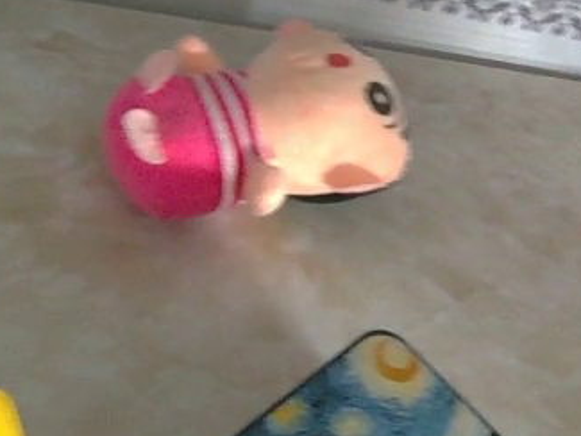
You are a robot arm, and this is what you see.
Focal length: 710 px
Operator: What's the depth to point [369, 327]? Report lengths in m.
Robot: About 0.401 m.
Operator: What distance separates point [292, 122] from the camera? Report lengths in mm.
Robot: About 388 mm.
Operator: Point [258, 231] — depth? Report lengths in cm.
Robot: About 42.6 cm.
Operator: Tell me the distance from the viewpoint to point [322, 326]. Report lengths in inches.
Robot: About 15.5 in.
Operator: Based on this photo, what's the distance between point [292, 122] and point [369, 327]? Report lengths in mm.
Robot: About 123 mm.
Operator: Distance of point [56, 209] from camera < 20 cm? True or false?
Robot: False.
